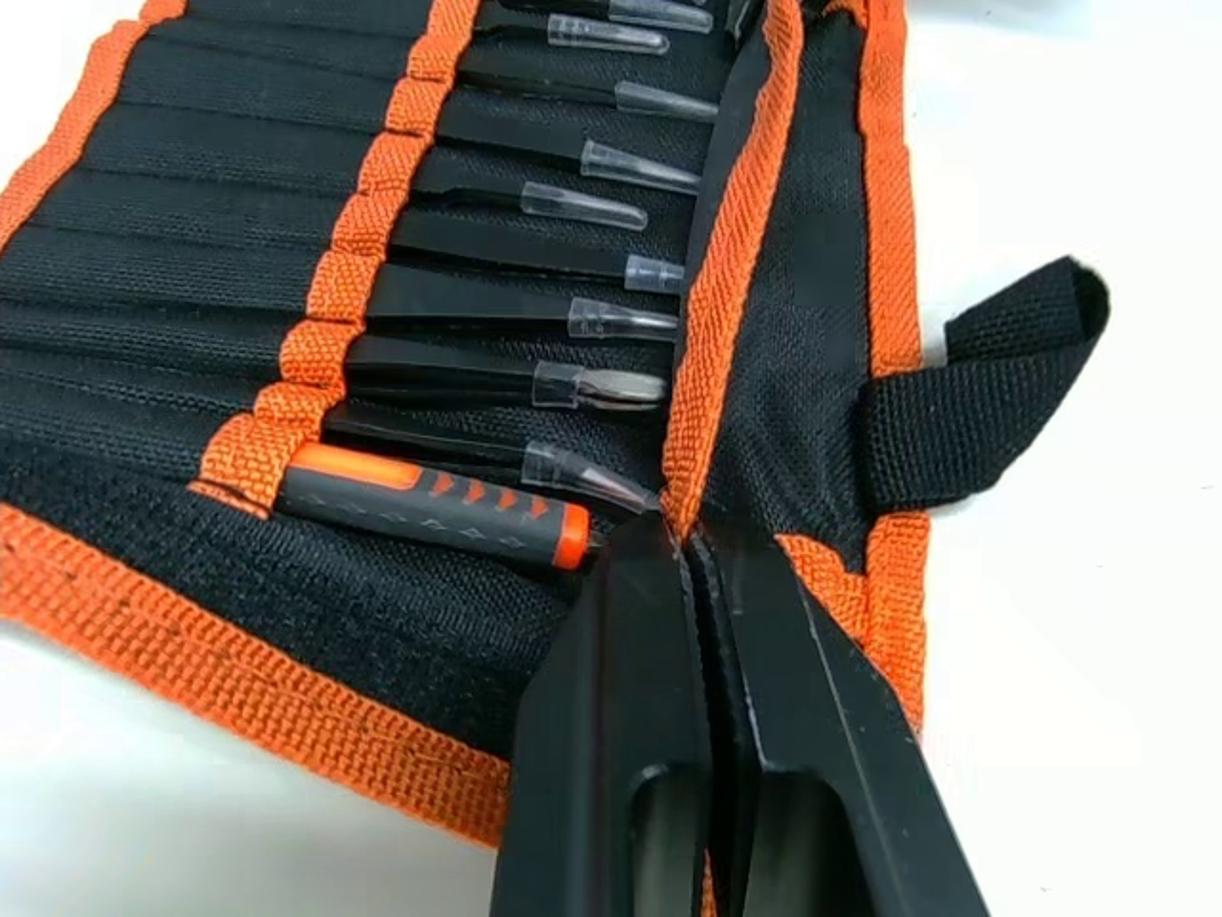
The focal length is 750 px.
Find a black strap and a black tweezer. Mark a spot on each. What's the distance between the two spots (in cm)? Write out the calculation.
Black strap: pixel (944, 428), depth ≈ 11.1 cm
Black tweezer: pixel (371, 428), depth ≈ 11.1 cm
Gap across the image ≈ 8.5 cm
Depth gap = 11.1 - 11.1 = 0.0 cm
Distance = √(gap across the image² + depth gap²) = √(8.5² + 0.0²) = 8.5 cm
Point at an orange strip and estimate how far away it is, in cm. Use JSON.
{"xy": [65, 591], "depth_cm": 9.2}
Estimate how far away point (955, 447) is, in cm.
11.0
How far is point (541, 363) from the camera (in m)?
0.118
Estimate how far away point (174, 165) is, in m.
0.137
